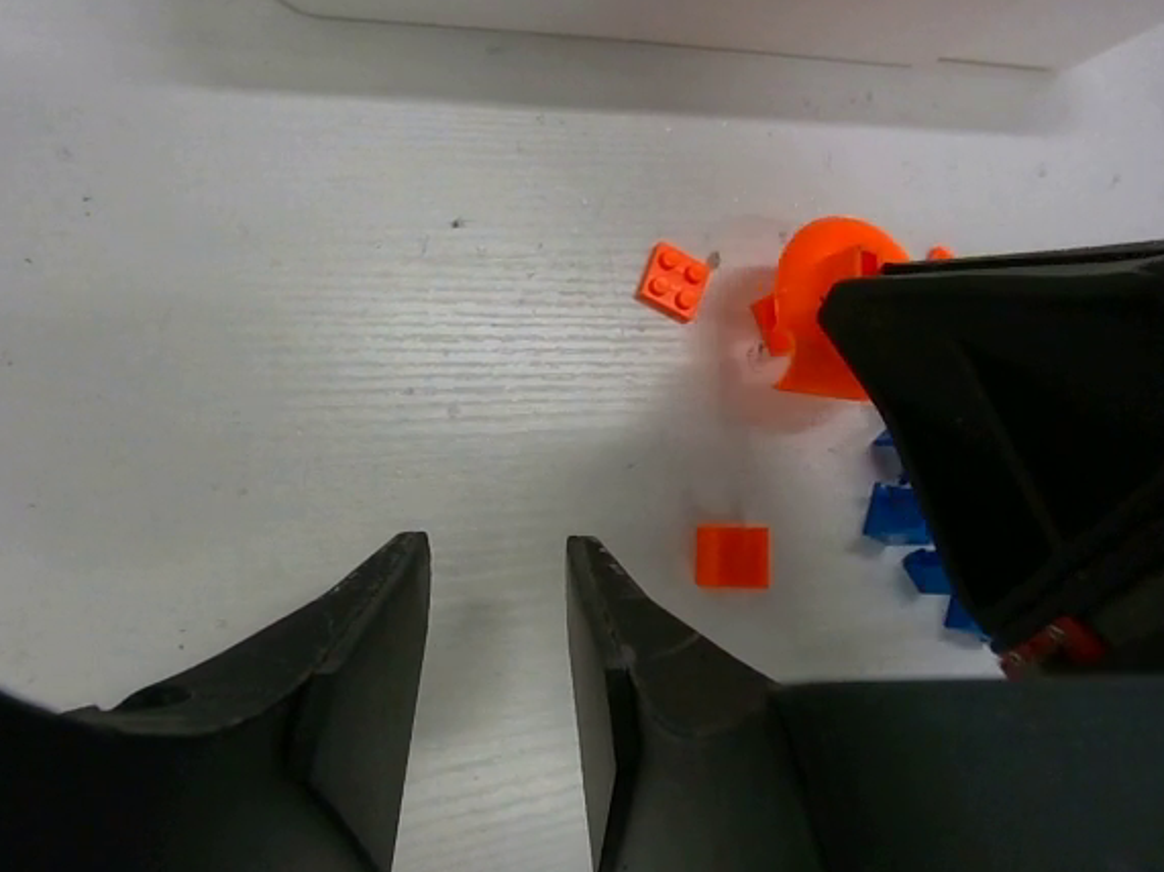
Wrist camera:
camera to the small orange square at (671, 286) distance pls
Answer in cm.
Answer:
20.7 cm
Hey, how wide's the small orange square at (671, 286)? Answer in cm.
Answer:
1.6 cm
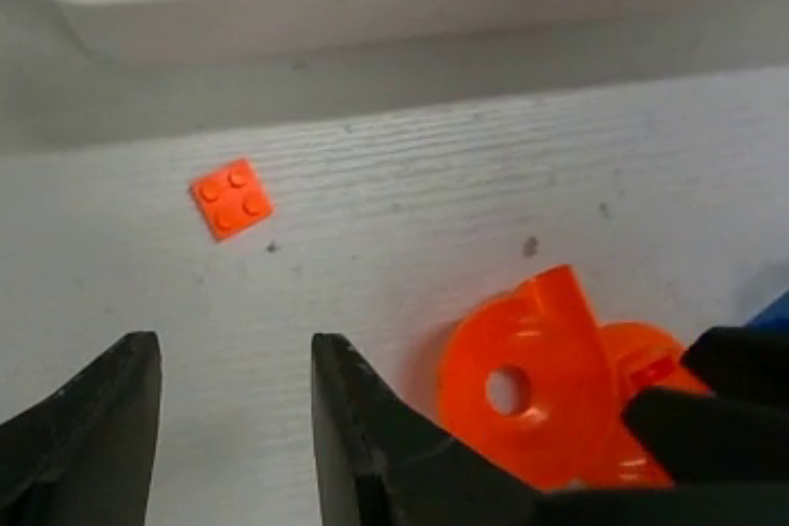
camera to the small orange square at (228, 193) distance pls
Answer in cm.
Answer:
21.4 cm
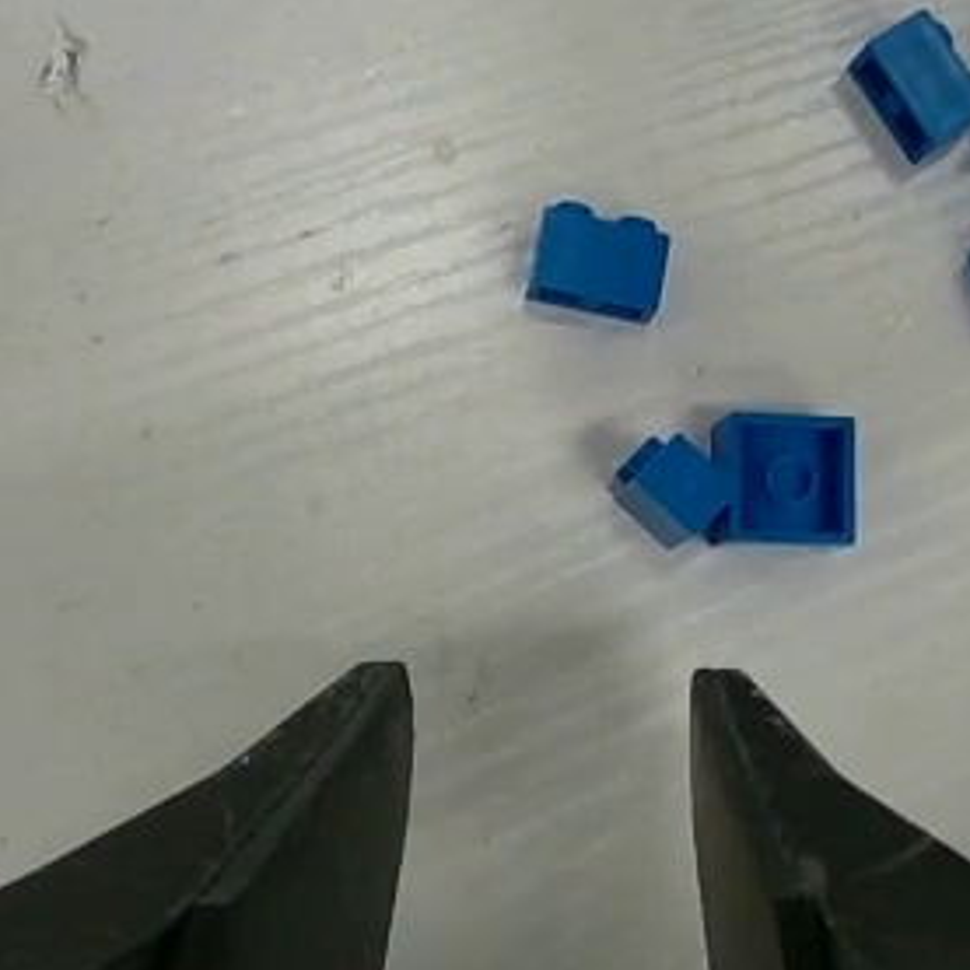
camera to the small blue lego at (912, 75) distance pls
Answer in cm.
Answer:
17.2 cm
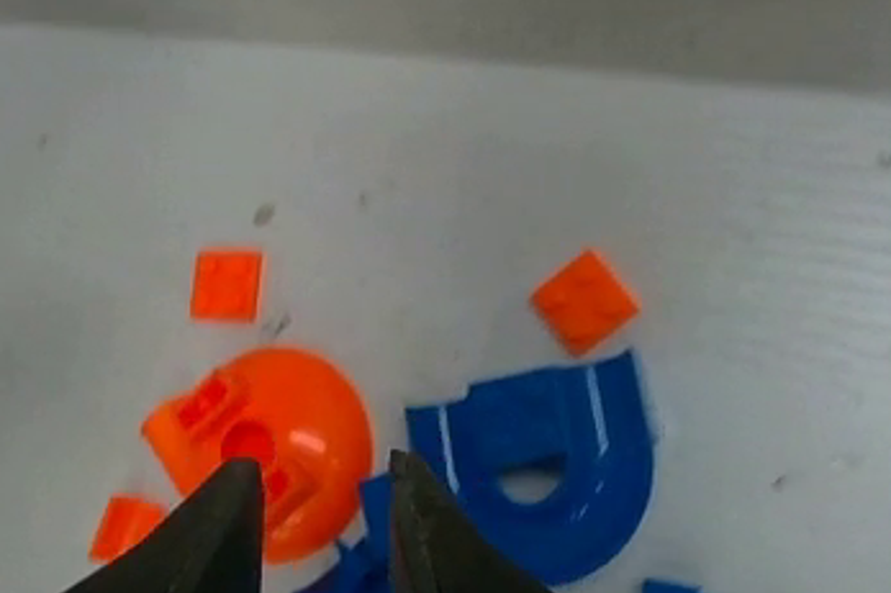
camera to the small orange square at (586, 301) distance pls
Answer in cm.
Answer:
20.2 cm
